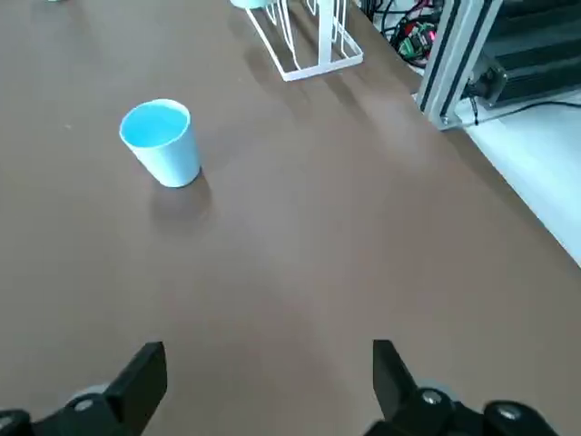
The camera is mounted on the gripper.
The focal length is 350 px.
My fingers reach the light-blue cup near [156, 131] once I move sixteen centimetres left, thirteen centimetres up and twenty-nine centimetres forward.
